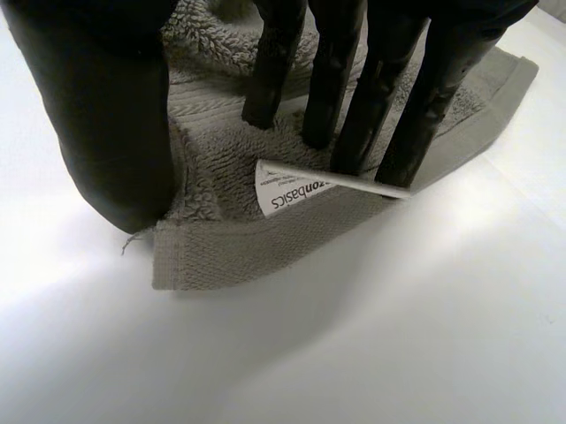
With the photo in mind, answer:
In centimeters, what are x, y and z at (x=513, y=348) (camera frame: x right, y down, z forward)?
(8.7, 5.2, 12.9)

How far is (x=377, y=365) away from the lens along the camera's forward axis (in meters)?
0.113

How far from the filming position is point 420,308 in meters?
0.129

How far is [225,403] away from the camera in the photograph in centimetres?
9.9

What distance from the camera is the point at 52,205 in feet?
0.415

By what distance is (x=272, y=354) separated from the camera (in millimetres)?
108

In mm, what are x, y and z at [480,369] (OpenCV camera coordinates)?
(70, 56, 121)

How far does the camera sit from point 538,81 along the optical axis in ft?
0.992

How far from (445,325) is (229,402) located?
0.268ft

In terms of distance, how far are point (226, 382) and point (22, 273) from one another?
0.075m

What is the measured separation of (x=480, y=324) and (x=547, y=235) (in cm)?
8.2

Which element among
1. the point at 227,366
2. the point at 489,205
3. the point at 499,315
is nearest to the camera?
the point at 227,366

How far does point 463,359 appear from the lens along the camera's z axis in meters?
0.121

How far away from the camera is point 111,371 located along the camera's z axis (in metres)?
0.102

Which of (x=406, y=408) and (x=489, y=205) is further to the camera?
(x=489, y=205)

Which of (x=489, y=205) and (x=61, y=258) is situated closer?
(x=61, y=258)

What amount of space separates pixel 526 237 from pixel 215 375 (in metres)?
0.161

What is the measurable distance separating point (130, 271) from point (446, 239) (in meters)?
0.130

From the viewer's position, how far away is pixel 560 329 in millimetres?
141

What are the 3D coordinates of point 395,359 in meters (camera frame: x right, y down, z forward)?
(0.039, 0.050, 0.116)

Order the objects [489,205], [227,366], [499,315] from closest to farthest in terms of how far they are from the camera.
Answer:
[227,366] < [499,315] < [489,205]

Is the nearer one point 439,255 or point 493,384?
point 493,384

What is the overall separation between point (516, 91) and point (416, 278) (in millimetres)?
215
